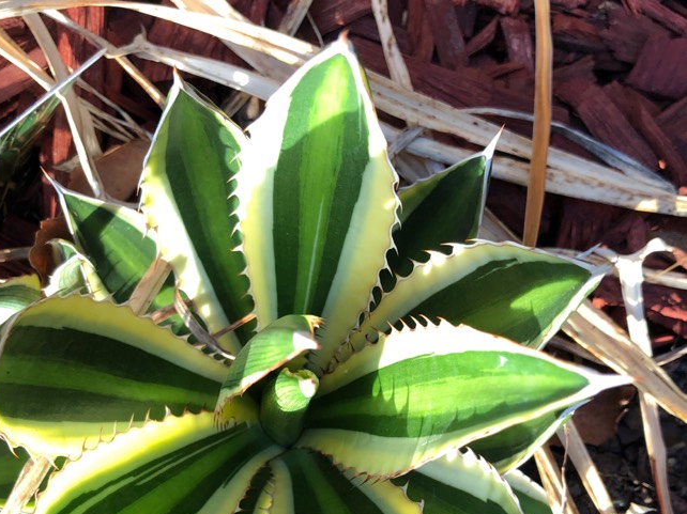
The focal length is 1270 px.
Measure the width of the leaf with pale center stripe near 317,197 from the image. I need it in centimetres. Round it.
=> 6 centimetres
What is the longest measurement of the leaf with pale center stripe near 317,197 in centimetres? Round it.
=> 12 centimetres
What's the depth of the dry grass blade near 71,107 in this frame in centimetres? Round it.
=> 60 centimetres
